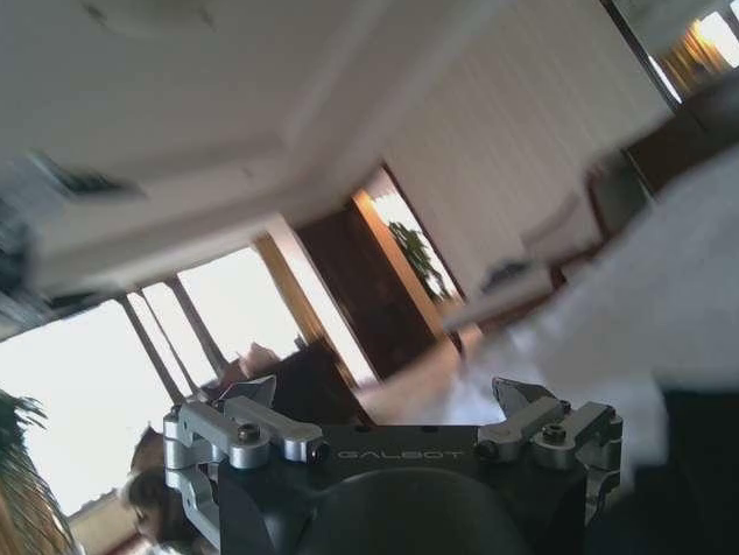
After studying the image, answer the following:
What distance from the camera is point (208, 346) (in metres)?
4.571

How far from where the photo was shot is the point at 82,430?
3687 millimetres

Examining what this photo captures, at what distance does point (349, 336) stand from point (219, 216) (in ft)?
6.005

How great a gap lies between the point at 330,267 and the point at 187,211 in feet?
5.290

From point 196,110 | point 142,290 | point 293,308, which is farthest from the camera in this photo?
point 293,308

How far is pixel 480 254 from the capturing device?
438.1 cm

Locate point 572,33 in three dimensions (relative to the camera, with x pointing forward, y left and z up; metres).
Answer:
(3.197, -1.419, 1.707)

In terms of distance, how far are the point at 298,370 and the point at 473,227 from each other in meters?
2.165

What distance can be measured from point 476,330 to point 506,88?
7.599 feet

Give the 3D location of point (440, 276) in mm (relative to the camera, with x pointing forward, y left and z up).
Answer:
(5673, -870, 6)

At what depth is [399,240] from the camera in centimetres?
578.3

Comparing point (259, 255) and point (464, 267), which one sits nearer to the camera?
point (464, 267)

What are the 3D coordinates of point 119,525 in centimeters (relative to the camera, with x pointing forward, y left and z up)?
(365.1, 204.0, -202.3)

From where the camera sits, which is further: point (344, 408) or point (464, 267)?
point (464, 267)

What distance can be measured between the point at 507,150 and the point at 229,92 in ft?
7.376

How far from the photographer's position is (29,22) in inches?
74.11

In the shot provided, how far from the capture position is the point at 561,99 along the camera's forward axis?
11.163 feet

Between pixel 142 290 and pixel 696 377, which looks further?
pixel 142 290

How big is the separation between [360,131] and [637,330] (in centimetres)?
444.5

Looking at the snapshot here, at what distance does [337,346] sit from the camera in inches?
203.32

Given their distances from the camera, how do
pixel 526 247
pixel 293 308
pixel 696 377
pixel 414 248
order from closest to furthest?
pixel 696 377 < pixel 526 247 < pixel 293 308 < pixel 414 248

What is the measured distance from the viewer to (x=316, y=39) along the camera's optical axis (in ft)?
10.055

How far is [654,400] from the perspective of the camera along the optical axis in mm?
317
